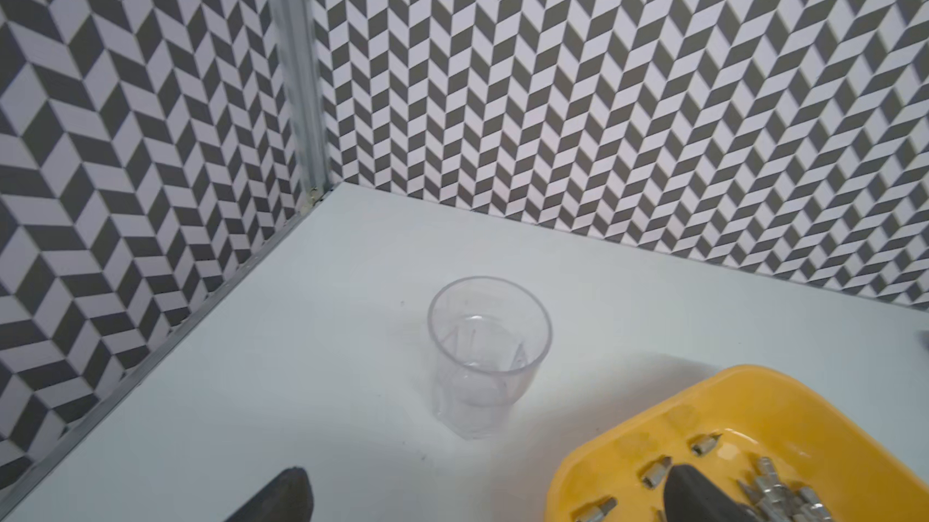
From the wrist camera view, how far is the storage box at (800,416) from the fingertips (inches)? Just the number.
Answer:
12.4
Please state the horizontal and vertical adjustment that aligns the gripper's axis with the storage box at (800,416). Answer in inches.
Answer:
right by 10.0, down by 5.3
